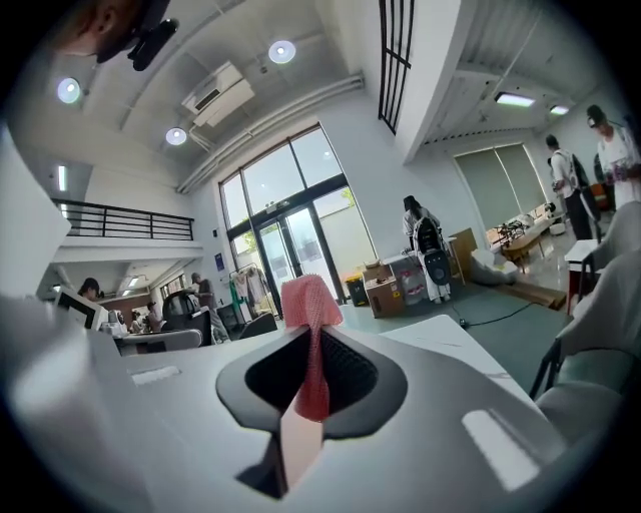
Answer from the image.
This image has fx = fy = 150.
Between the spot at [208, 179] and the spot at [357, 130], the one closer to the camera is the spot at [357, 130].
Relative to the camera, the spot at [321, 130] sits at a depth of 3.11 metres.
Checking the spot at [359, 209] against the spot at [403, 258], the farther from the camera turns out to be the spot at [359, 209].
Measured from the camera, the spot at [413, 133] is 1.70 metres away.
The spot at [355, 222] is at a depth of 2.97 metres.
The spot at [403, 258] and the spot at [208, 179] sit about 5.34 metres from each other.
